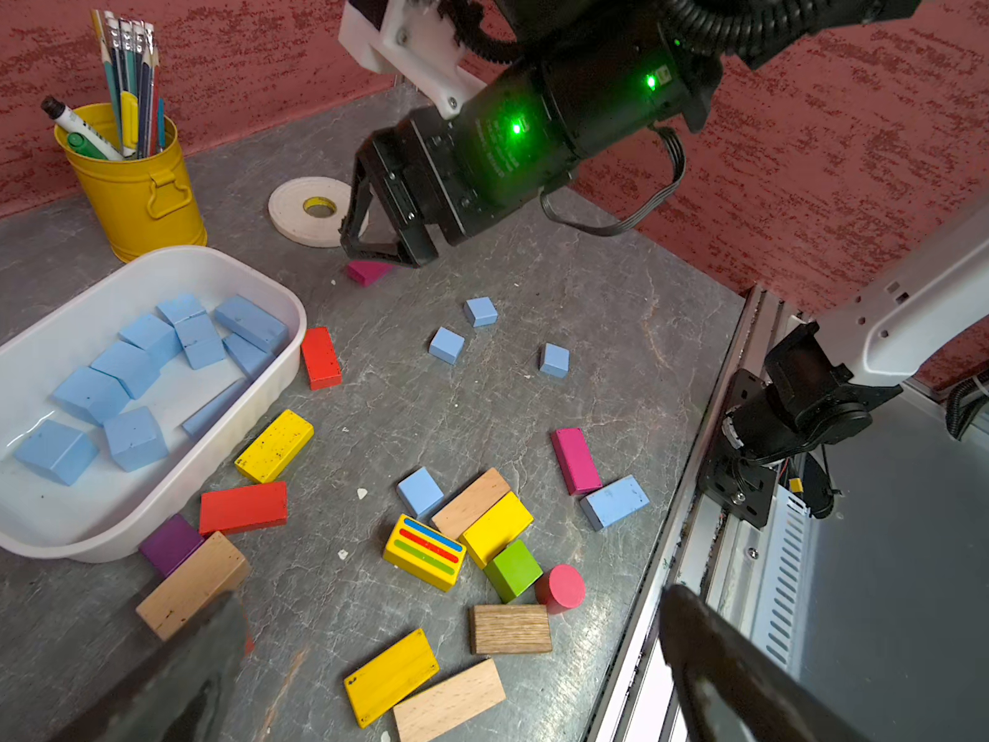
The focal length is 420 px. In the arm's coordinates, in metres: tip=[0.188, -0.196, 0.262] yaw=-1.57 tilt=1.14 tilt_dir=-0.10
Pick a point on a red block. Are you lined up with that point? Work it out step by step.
Red block: pixel (251, 507)
Spot straight below the gripper: (383, 680)
Error right in the image ≈ -0.110 m
Error up in the image ≈ 0.102 m
Image right, in the arm's axes = (cos(yaw), sin(yaw)) = (cos(-1.57), sin(-1.57)) = (0.001, -1.000)
Image up, in the arm's axes = (-sin(yaw), cos(yaw)) = (1.000, 0.001)
Move = error right × image right + error up × image up = -0.110 × (0.001, -1.000) + 0.102 × (1.000, 0.001) = (0.102, 0.110) m
New position = tip + move = (0.188, -0.196) + (0.102, 0.110) = (0.290, -0.086) m
Length of the move = √(0.102² + 0.110²) = 0.150 m
Lined up (within 0.02 m)? 0.150 ≥ 0.02, so no
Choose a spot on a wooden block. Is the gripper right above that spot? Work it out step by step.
Wooden block: pixel (214, 572)
Spot straight below the gripper: (383, 680)
Error right in the image ≈ -0.119 m
Error up in the image ≈ 0.055 m
Image right, in the arm's axes = (cos(yaw), sin(yaw)) = (cos(-1.57), sin(-1.57)) = (0.001, -1.000)
Image up, in the arm's axes = (-sin(yaw), cos(yaw)) = (1.000, 0.001)
Move = error right × image right + error up × image up = -0.119 × (0.001, -1.000) + 0.055 × (1.000, 0.001) = (0.055, 0.119) m
New position = tip + move = (0.188, -0.196) + (0.055, 0.119) = (0.243, -0.077) m
Length of the move = √(0.055² + 0.119²) = 0.131 m
Lined up (within 0.02 m)? 0.131 ≥ 0.02, so no
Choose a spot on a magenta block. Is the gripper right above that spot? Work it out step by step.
Magenta block: pixel (579, 471)
Spot straight below the gripper: (383, 680)
Error right in the image ≈ 0.171 m
Error up in the image ≈ 0.155 m
Image right, in the arm's axes = (cos(yaw), sin(yaw)) = (cos(-1.57), sin(-1.57)) = (0.001, -1.000)
Image up, in the arm's axes = (-sin(yaw), cos(yaw)) = (1.000, 0.001)
Move = error right × image right + error up × image up = 0.171 × (0.001, -1.000) + 0.155 × (1.000, 0.001) = (0.155, -0.171) m
New position = tip + move = (0.188, -0.196) + (0.155, -0.171) = (0.343, -0.367) m
Length of the move = √(0.155² + (-0.171)²) = 0.231 m
Lined up (within 0.02 m)? 0.231 ≥ 0.02, so no
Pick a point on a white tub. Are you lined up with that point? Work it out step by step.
White tub: pixel (43, 507)
Spot straight below the gripper: (383, 680)
Error right in the image ≈ -0.254 m
Error up in the image ≈ 0.096 m
Image right, in the arm's axes = (cos(yaw), sin(yaw)) = (cos(-1.57), sin(-1.57)) = (0.001, -1.000)
Image up, in the arm's axes = (-sin(yaw), cos(yaw)) = (1.000, 0.001)
Move = error right × image right + error up × image up = -0.254 × (0.001, -1.000) + 0.096 × (1.000, 0.001) = (0.096, 0.254) m
New position = tip + move = (0.188, -0.196) + (0.096, 0.254) = (0.284, 0.058) m
Length of the move = √(0.096² + 0.254²) = 0.272 m
Lined up (within 0.02 m)? 0.272 ≥ 0.02, so no
